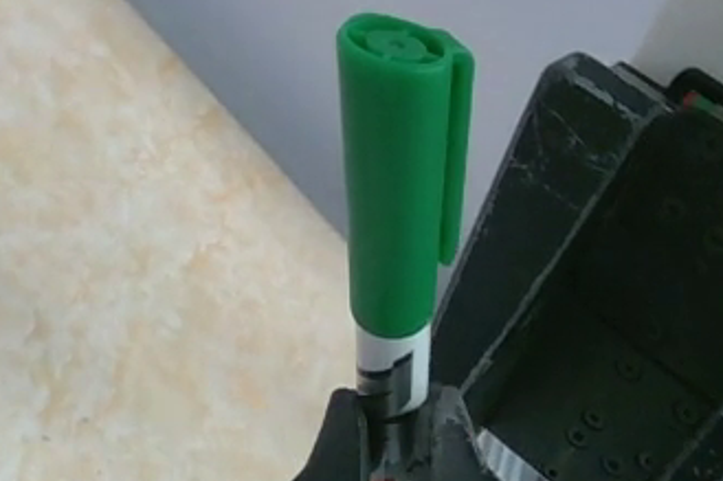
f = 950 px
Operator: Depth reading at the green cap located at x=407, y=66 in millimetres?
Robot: Approx. 94 mm.
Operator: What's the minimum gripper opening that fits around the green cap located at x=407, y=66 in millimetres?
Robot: Approx. 14 mm.
